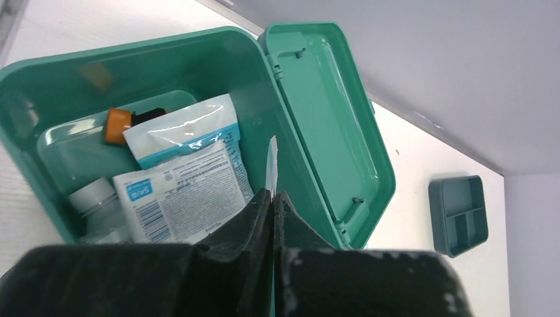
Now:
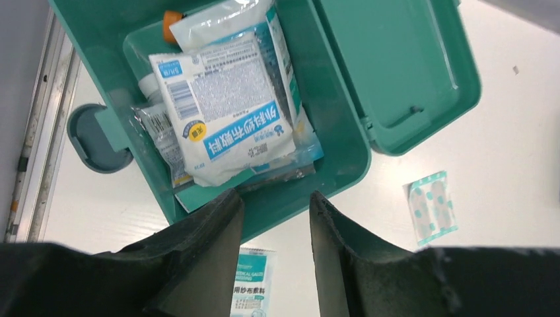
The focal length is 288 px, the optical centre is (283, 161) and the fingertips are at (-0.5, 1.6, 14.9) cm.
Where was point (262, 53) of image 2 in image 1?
[230, 160]
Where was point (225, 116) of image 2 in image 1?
[197, 232]
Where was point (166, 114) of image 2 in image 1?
[128, 242]
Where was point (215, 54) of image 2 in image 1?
[188, 167]
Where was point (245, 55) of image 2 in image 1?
[217, 164]
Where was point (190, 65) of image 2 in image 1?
[162, 182]
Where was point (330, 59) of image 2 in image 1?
[306, 168]
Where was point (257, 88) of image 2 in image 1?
[229, 197]
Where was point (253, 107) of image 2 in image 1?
[225, 218]
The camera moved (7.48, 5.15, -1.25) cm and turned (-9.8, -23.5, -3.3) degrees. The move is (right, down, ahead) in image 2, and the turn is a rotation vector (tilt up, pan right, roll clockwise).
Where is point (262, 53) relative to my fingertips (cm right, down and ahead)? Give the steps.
In image 1: (230, 160)
Lens distortion: small
Without the rotation = (230, 160) rotated by (9.8, 23.5, 3.3) degrees = (352, 110)
Disparity in x = 352 − 262 = 90 px
Pixels from centre = 352 − 283 = 69 px
Depth = (focal length × move right − pixels from centre × move ahead) / disparity = (288 × 7.48 − 69 × (-1.25)) / 90 = (2154.24 − (-86.25)) / 90 = 2240.49 / 90 = 24.9 cm
Right of the camera = (x − centre x) × depth / focal length = (262 − 283) × 24.9 / 288 = -1.8 cm
Down from the camera = (y − centre y) × depth / focal length = (53 − 161) × 24.9 / 288 = -9.3 cm
Offset = (right, down, depth) − fingertips = (-1.8, -9.3, 24.9) − (-0.5, 1.6, 14.9) = (-1.3, -10.9, 10.0) cm
Would the fingertips close on that exact spot? no
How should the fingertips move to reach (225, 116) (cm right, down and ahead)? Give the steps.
In image 1: (197, 232)
Lens distortion: small
Without the rotation = (197, 232) rotated by (9.8, 23.5, 3.3) degrees = (316, 178)
Disparity in x = 316 − 225 = 91 px
Pixels from centre = 316 − 283 = 33 px
Depth = (focal length × move right − pixels from centre × move ahead) / disparity = (288 × 7.48 − 33 × (-1.25)) / 91 = (2154.24 − (-41.25)) / 91 = 2195.49 / 91 = 24.1 cm
Right of the camera = (x − centre x) × depth / focal length = (225 − 283) × 24.1 / 288 = -4.9 cm
Down from the camera = (y − centre y) × depth / focal length = (116 − 161) × 24.1 / 288 = -3.8 cm
Offset = (right, down, depth) − fingertips = (-4.9, -3.8, 24.1) − (-0.5, 1.6, 14.9) = (-4.4, -5.4, 9.2) cm
Would the fingertips close on that exact spot? no
